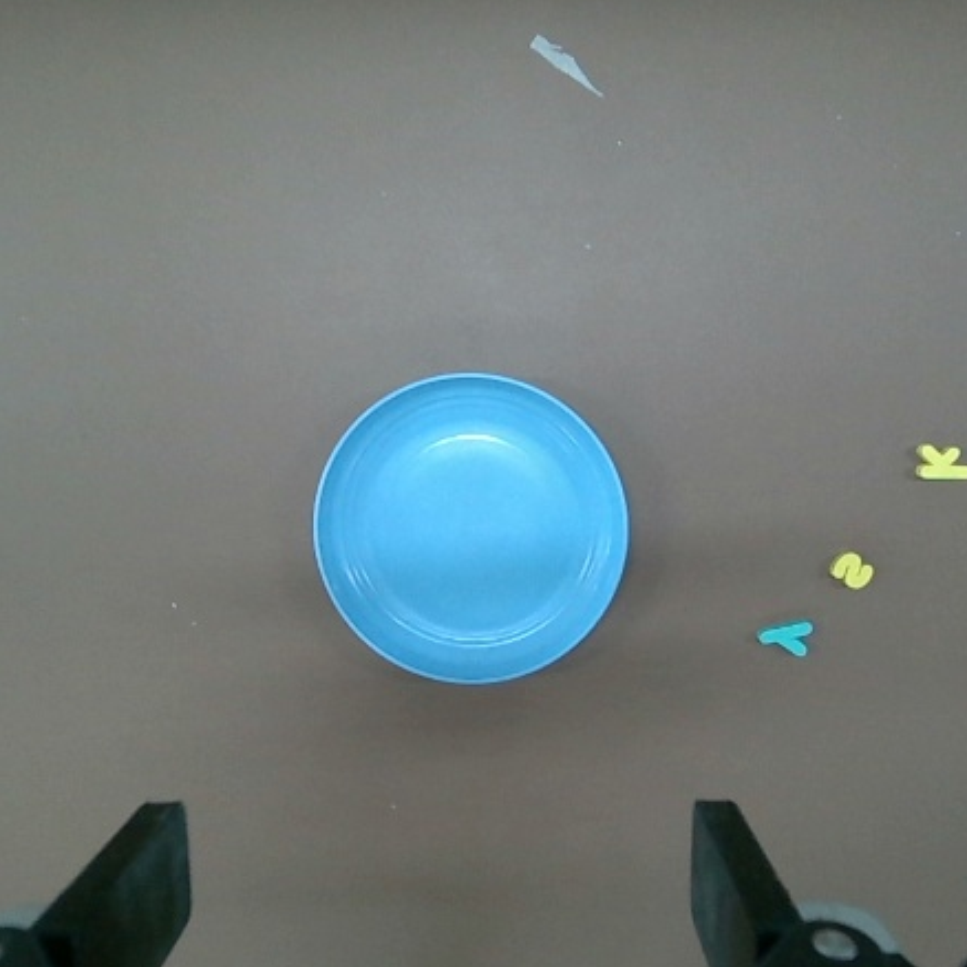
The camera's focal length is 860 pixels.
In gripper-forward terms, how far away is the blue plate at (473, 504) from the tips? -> Still 15 inches.
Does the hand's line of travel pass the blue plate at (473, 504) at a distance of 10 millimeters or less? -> Nope
